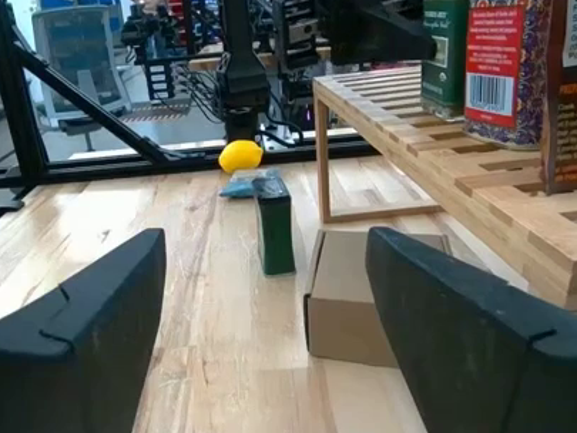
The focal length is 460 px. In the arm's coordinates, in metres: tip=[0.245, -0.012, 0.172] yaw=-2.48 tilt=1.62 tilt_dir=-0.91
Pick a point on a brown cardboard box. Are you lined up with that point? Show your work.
Brown cardboard box: pixel (345, 334)
Going straight down, the gripper lands: below the picture
Offset right in the picture ≈ 0.059 m
Offset up in the picture ≈ 0.178 m
Picture right, in the arm's axes = (cos(yaw), sin(yaw)) = (cos(-2.48), sin(-2.48)) = (-0.789, -0.614)
Picture up, in the arm's axes = (-sin(yaw), cos(yaw)) = (0.614, -0.789)
Move = offset right × picture right + offset up × picture up = 0.059 × (-0.789, -0.614) + 0.178 × (0.614, -0.789) = (0.063, -0.177) m
New position = tip + move = (0.245, -0.012) + (0.063, -0.177) = (0.308, -0.189) m
Distance to move = √(0.063² + (-0.177)²) = 0.188 m
Lined up (within 0.02 m)? 0.188 ≥ 0.02, so no
